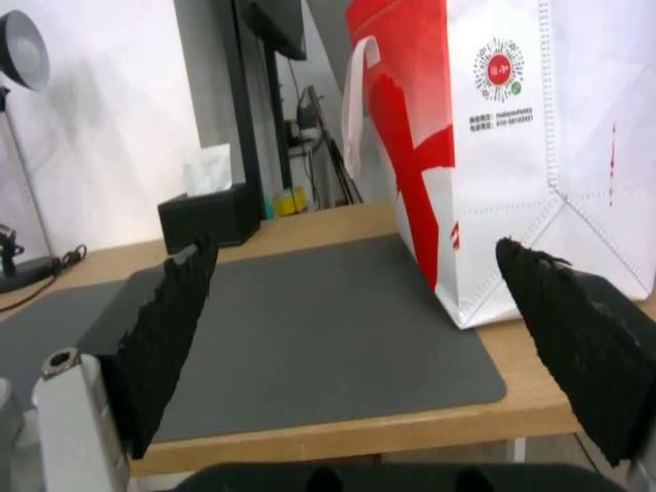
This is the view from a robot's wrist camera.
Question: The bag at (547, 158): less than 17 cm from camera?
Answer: no

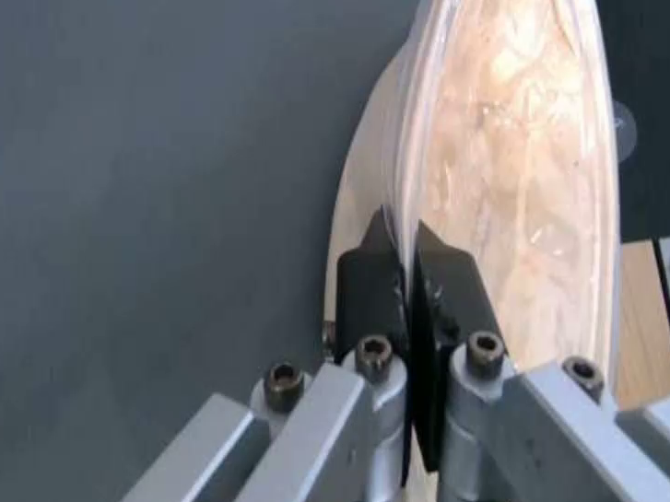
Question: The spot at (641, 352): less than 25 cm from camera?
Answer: no

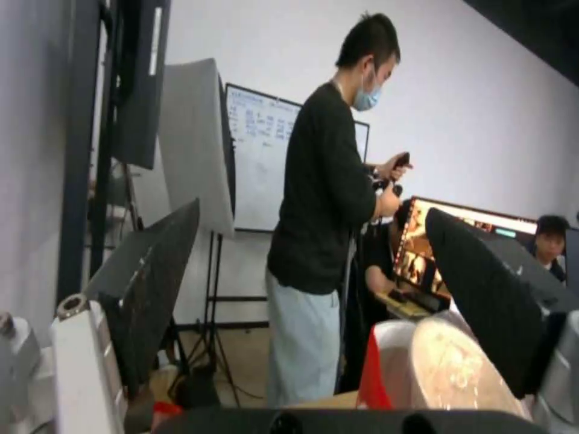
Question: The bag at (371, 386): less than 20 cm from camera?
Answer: no

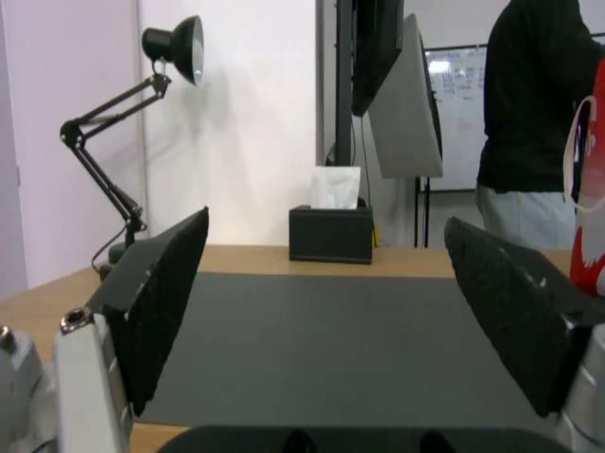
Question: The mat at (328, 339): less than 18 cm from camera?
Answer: no

